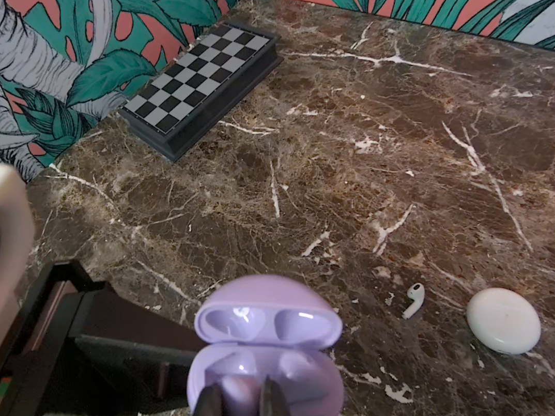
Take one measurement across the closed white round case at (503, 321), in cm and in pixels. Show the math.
Physical size ≈ 4.9 cm
Edges: (486, 346), (521, 296)
Size in the image = √((521 - 486)² + (346 - 296)²) = 61 px
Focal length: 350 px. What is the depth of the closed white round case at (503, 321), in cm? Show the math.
Distance from the camera = focal length × physical size / size in the image = 350 × 4.9 / 61 = 28.1 cm
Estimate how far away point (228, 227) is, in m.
0.417
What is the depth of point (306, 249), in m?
0.377
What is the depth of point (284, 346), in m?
0.114
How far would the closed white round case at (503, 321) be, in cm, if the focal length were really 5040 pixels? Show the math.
Distance from the camera = focal length × physical size / size in the image = 5040 × 4.9 / 61 = 404.9 cm
